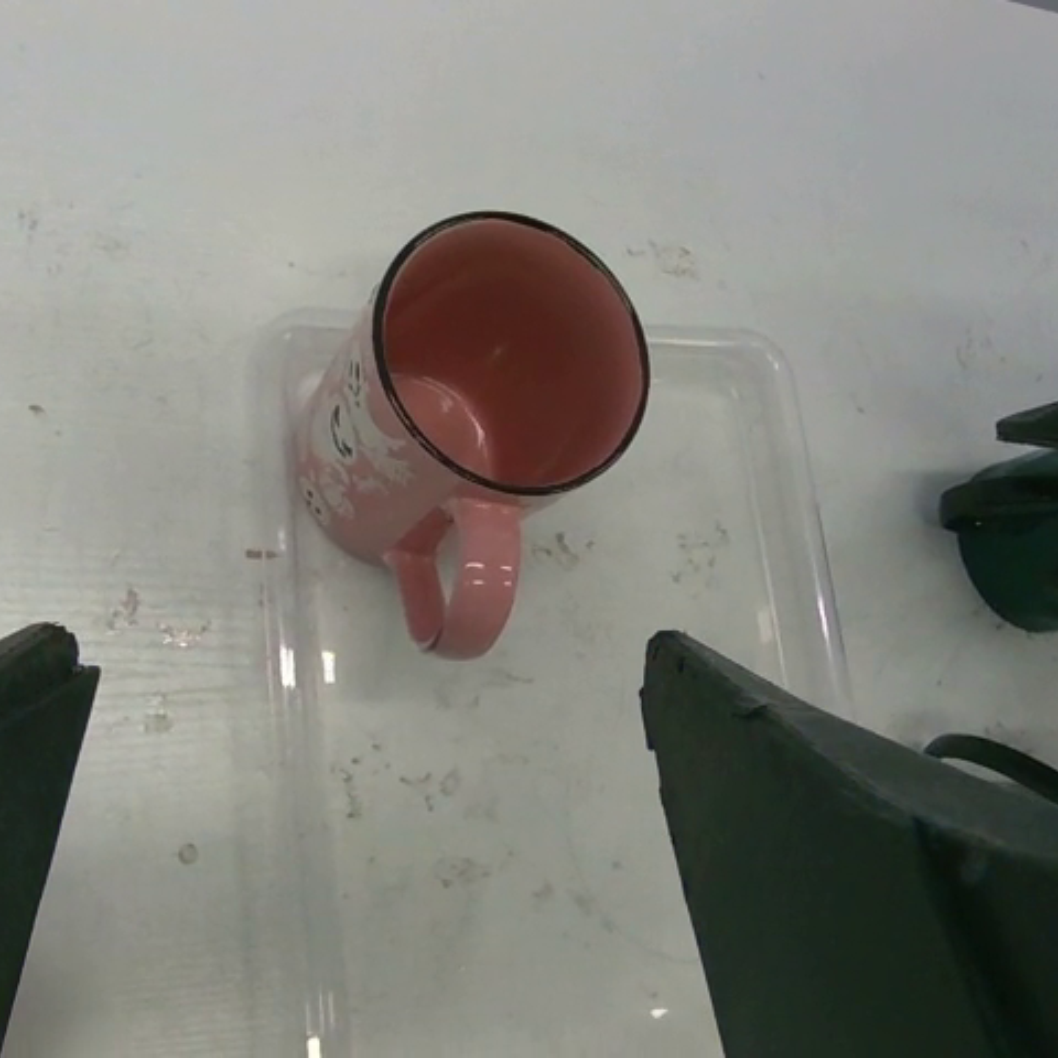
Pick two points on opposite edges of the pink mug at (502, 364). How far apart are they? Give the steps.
Physical span ≈ 13.3 cm
Opposite edges: (369, 561), (582, 247)
Span in pixels = √((582 − 369)² + (561 − 247)²) = 379 px
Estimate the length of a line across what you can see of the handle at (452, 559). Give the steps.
Physical span ≈ 4.5 cm
Opposite edges: (438, 653), (461, 499)
Span in pixels = √((461 − 438)² + (653 − 499)²) = 156 px
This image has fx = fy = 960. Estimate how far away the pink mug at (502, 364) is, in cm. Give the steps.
Depth = focal length × physical span / span in pixels = 960 × 13.3 / 379 = 33.7 cm
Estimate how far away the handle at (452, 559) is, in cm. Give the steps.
Depth = focal length × physical span / span in pixels = 960 × 4.5 / 156 = 27.7 cm
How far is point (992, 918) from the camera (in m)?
0.061
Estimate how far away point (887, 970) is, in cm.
7.5
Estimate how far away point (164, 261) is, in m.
0.376
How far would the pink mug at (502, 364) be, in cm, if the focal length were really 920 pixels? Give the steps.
Depth = focal length × physical span / span in pixels = 920 × 13.3 / 379 = 32.3 cm
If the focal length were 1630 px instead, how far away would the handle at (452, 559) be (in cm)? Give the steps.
Depth = focal length × physical span / span in pixels = 1630 × 4.5 / 156 = 47.0 cm
